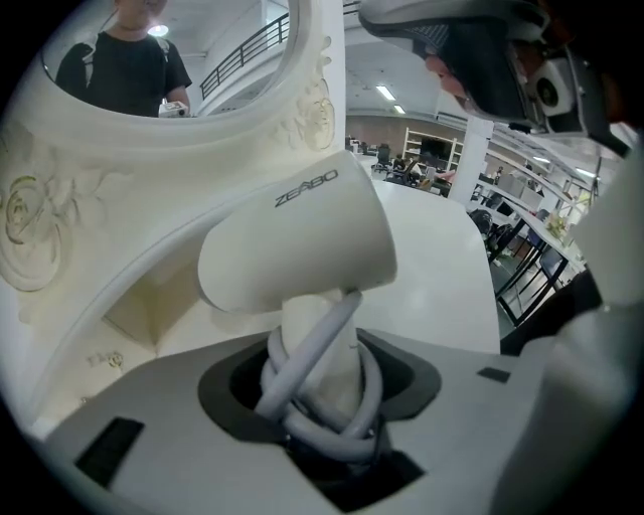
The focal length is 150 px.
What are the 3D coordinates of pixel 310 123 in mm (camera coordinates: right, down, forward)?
(-23, -299, 273)

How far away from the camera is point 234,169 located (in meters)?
0.199

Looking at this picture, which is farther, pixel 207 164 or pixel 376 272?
pixel 207 164

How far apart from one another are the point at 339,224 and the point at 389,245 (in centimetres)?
2.6

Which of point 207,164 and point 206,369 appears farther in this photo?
point 207,164

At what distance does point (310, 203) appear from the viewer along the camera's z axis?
6.8 centimetres

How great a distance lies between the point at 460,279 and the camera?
0.506 feet

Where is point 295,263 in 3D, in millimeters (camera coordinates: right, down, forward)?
(-13, 3, 76)

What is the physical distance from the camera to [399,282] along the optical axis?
15.9cm

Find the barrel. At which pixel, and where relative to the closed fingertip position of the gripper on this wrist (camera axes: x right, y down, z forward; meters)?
[299,247], offset (-0.018, -0.058, -0.037)

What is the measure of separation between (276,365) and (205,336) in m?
0.098

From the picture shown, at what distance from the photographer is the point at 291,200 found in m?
0.072

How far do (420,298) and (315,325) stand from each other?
0.421ft

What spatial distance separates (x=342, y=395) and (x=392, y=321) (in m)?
0.083

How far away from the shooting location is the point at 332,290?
8.3cm

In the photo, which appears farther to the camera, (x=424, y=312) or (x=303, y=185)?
(x=424, y=312)

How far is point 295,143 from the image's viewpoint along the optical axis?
0.274 meters

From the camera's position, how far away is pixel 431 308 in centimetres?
13.0
